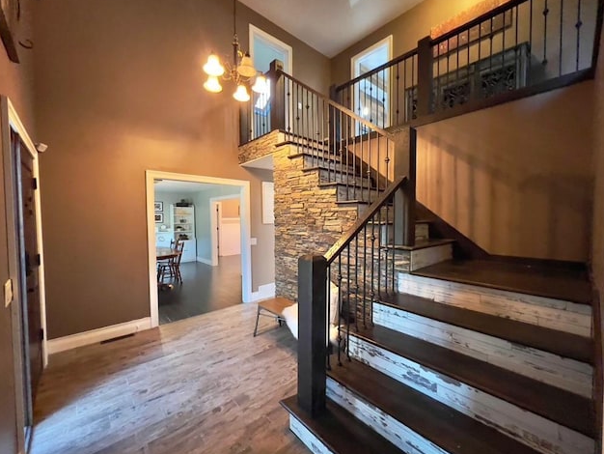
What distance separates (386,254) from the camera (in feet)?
6.75

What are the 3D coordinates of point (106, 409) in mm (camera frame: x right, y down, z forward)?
(-1527, 1419, 1933)

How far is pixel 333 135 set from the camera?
3662mm

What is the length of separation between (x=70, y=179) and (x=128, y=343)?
2033 millimetres

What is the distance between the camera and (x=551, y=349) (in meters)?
1.20

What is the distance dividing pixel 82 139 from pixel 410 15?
561 centimetres

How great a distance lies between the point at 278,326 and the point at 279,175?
213 centimetres

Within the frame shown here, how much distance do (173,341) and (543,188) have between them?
13.8 ft

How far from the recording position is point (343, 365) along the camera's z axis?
1.74 meters

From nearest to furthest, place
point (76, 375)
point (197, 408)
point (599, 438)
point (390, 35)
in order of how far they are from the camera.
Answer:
1. point (599, 438)
2. point (197, 408)
3. point (76, 375)
4. point (390, 35)

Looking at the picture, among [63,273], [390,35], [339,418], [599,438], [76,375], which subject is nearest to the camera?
[599,438]

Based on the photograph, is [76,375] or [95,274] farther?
[95,274]

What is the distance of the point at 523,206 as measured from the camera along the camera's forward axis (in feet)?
7.89

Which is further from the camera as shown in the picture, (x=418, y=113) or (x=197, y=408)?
(x=418, y=113)

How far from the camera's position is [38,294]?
98.4 inches

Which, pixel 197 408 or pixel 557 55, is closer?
pixel 197 408

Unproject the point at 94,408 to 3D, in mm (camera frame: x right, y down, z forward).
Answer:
(-1634, 1420, 1943)

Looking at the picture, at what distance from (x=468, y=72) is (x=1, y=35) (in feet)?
12.8

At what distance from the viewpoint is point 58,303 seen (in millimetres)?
2783

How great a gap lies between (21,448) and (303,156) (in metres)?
3.29

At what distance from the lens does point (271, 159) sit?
3942 millimetres

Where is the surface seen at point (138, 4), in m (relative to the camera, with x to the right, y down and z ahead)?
(-2.18, -2.96, 3.25)

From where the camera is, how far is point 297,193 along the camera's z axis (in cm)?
330
